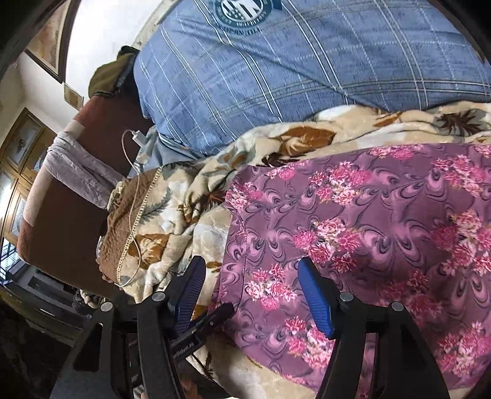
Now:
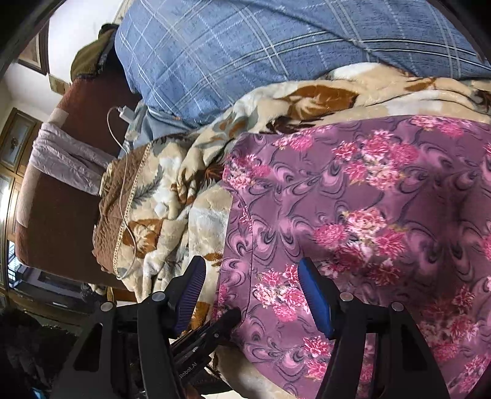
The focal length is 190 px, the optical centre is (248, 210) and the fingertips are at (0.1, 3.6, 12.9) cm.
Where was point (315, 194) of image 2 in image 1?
[294, 211]
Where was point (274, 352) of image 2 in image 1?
[260, 335]
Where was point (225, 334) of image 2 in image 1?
[219, 324]
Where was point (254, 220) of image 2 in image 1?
[249, 232]
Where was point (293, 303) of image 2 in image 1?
[277, 294]
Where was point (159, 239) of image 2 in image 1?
[165, 251]
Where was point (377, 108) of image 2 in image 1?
[349, 144]
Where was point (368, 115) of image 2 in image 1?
[341, 150]
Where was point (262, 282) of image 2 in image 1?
[252, 279]
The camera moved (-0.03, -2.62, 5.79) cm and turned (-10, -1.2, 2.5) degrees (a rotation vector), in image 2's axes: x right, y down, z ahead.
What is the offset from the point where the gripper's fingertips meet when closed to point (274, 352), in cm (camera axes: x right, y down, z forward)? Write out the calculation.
Same point in image 1: (260, 335)
Lens distortion: too large to triangulate
Estimated depth ≈ 13.6 cm
Right of the camera ≈ 2.3 cm
Down from the camera ≈ 13.0 cm
Offset = (right, down, depth) − fingertips = (2.3, 13.0, 13.6) − (0.1, 3.6, 12.9) = (2.2, 9.4, 0.7) cm
If I closed now, would that point be between the fingertips? no
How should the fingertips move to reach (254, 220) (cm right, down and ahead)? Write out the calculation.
Same point in image 1: (249, 232)
Lens distortion: small
With the camera's turn undone = (249, 232) rotated by (10, 1.2, -2.5) degrees = (253, 199)
Disparity in y = 199 − 220 = -21 px
Pixels from centre = 199 − 210 = -11 px
Depth = (focal length × move down − pixels from centre × move ahead) / disparity = (190 × (-2.62) − (-11) × 5.79) / (-21) = (-497.8 − (-63.69)) / (-21) = -434.11 / (-21) = 20.7 cm
Right of the camera = (x − centre x) × depth / focal length = (254 − 248) × 20.7 / 190 = 0.7 cm
Down from the camera = (y − centre y) × depth / focal length = (220 − 210) × 20.7 / 190 = 1.1 cm
Offset = (right, down, depth) − fingertips = (0.7, 1.1, 20.7) − (0.1, 3.6, 12.9) = (0.6, -2.5, 7.8) cm
If I closed now, would that point be between the fingertips? no
